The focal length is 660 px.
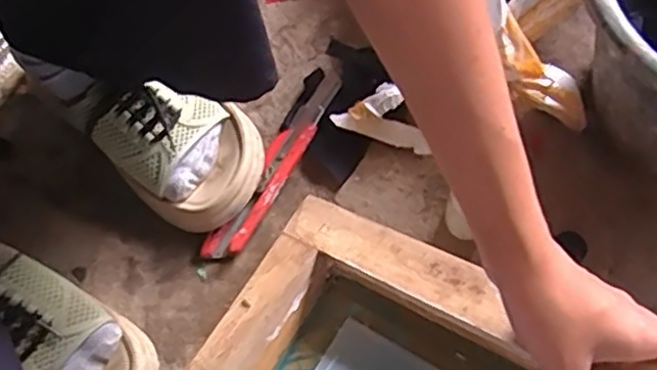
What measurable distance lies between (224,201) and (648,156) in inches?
12.86

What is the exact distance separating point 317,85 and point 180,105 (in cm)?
12.3

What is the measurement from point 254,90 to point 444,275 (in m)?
0.17

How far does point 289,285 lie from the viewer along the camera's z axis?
46.0 cm

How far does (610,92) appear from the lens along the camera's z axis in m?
0.50

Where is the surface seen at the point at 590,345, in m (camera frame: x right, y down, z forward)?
(0.126, 0.077, 0.320)

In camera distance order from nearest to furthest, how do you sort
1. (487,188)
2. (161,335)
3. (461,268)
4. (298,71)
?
(487,188) < (461,268) < (161,335) < (298,71)

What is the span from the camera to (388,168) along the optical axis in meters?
0.54

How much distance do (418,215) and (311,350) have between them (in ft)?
0.45

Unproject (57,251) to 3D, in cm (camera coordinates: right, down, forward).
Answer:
(-21.1, 5.2, 52.3)

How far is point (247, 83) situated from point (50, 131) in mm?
257

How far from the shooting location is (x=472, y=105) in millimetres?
283

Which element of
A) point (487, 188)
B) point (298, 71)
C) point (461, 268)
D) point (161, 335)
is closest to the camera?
point (487, 188)

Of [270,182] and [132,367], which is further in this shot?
[270,182]

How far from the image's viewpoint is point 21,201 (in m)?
0.54

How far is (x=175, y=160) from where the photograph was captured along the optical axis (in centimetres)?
50.1

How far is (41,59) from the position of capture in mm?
480

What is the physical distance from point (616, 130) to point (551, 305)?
26.3 cm

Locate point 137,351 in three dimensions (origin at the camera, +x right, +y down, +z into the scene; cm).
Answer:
(-13.1, 11.4, 46.0)

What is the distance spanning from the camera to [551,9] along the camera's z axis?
545 mm

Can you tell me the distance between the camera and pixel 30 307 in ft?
1.46

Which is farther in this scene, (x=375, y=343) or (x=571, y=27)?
(x=571, y=27)
